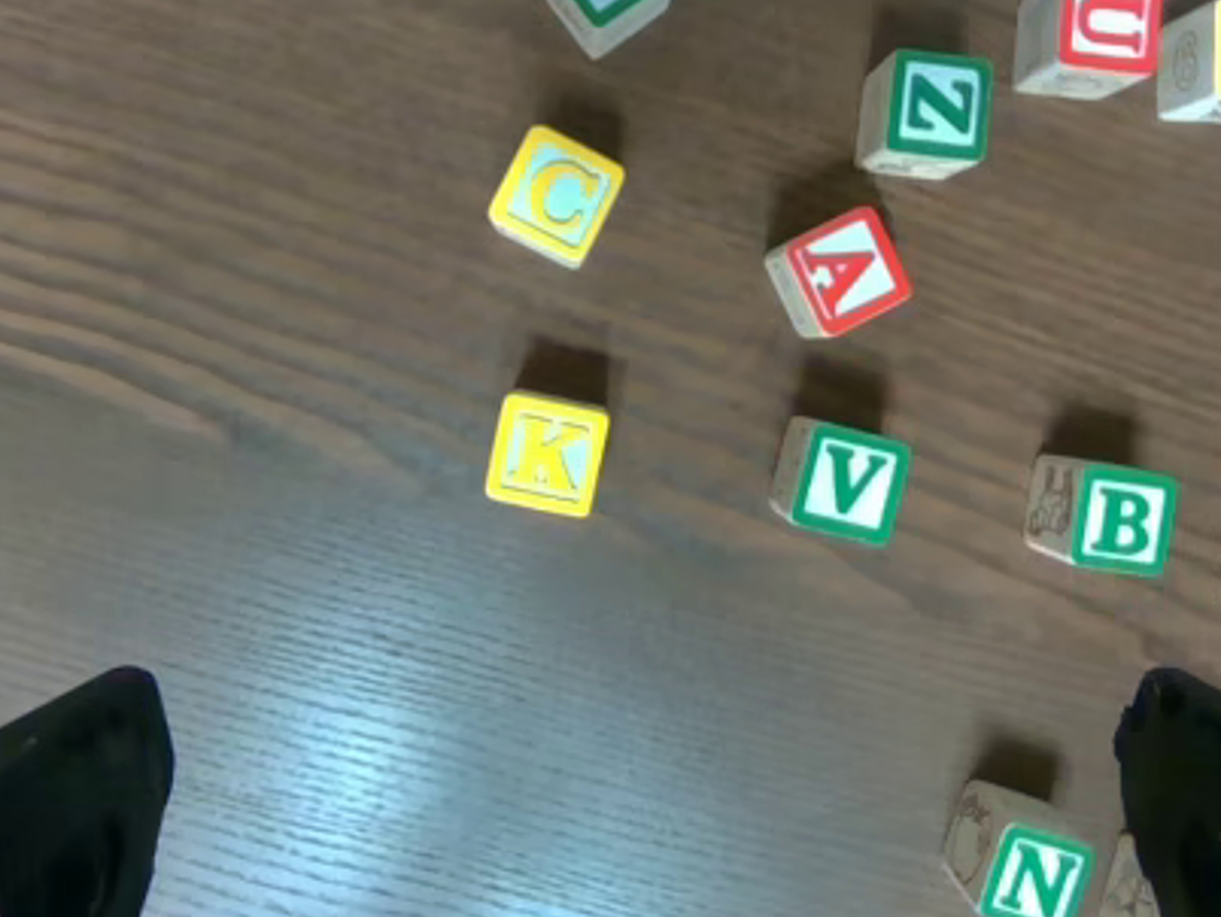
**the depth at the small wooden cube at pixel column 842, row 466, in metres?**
0.283 metres

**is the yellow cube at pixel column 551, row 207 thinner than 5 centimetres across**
Yep

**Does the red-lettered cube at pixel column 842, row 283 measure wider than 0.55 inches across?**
Yep

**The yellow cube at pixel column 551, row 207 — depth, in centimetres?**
27.5 centimetres

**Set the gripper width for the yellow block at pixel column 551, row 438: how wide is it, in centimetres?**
3.0 centimetres

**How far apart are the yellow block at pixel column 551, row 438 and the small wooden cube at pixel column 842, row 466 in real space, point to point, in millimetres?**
83 millimetres

